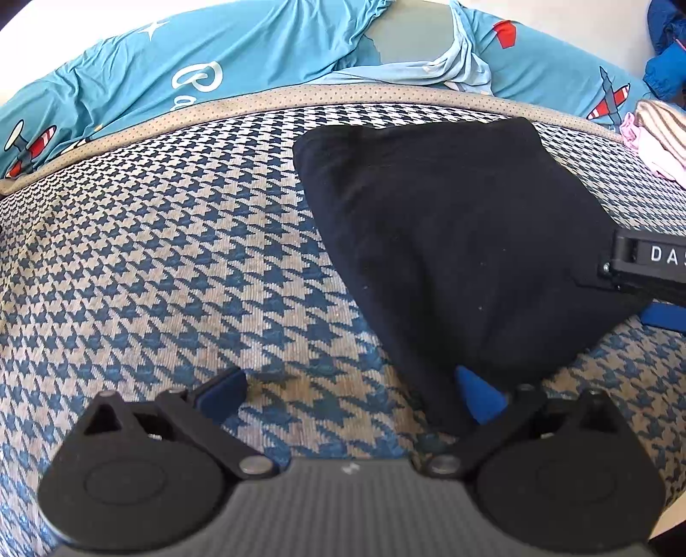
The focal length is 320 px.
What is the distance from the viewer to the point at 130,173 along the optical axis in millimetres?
278

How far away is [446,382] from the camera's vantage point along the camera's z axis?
0.451ft

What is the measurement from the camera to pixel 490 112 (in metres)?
0.397

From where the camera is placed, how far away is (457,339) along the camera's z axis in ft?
0.501

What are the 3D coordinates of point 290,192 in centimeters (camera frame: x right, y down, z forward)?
(-4.8, -8.5, 24.9)

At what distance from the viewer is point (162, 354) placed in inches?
6.19

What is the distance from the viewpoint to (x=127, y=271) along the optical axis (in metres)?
0.198

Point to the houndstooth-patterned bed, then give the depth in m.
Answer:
(150, 257), 0.207 m

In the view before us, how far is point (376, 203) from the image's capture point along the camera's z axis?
18.9cm

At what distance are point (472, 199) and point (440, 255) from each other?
6.1 cm

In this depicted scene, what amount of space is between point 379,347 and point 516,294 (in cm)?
8.4

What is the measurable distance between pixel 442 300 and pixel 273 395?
3.86 inches

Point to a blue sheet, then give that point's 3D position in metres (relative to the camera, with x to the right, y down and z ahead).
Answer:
[257,52], at (-0.127, -0.336, 0.331)

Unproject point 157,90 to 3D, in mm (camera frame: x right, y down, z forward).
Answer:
(-281, -300, 330)

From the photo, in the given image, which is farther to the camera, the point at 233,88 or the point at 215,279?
the point at 233,88

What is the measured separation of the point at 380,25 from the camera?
334 millimetres

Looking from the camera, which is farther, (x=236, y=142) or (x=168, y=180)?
(x=236, y=142)

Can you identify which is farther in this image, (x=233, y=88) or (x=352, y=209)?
(x=233, y=88)

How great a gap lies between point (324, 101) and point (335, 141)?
0.698 ft
